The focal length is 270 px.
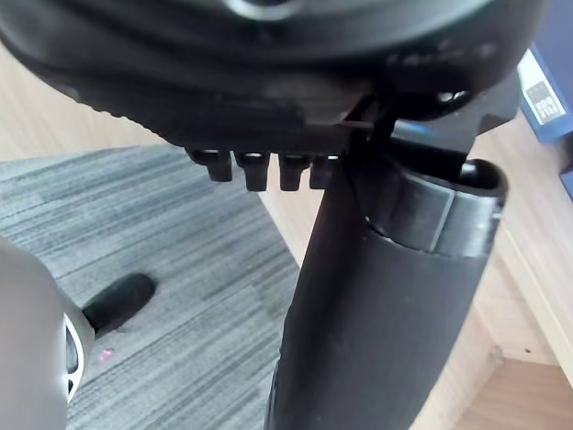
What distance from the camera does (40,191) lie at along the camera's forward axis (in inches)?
20.53

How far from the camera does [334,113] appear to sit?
5.9 cm

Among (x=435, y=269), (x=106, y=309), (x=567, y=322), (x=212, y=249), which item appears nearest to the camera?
(x=435, y=269)

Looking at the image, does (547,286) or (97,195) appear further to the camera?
(97,195)

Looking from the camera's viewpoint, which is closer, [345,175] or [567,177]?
[345,175]

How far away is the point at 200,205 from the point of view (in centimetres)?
60.1

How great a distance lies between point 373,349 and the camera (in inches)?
1.99

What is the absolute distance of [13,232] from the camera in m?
0.495

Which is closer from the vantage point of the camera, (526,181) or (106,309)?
(526,181)

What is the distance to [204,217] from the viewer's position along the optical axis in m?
0.596

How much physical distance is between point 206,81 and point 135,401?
0.603m

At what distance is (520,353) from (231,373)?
0.647 meters

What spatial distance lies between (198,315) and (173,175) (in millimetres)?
296

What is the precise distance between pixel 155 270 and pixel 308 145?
545 mm

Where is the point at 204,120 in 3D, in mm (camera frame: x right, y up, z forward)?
(-19, 21, 66)

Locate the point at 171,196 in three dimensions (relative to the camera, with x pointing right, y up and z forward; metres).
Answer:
(-0.239, 0.038, 0.588)

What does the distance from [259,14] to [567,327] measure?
1.052 feet

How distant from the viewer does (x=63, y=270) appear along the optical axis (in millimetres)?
497

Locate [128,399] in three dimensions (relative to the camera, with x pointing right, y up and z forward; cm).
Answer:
(-27.4, -31.9, 47.2)

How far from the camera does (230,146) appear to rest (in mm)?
86

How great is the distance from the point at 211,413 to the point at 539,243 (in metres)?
0.571

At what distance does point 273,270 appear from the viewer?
613 millimetres

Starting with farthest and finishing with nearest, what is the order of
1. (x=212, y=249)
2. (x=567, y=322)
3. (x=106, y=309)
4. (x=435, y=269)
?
(x=212, y=249) → (x=106, y=309) → (x=567, y=322) → (x=435, y=269)
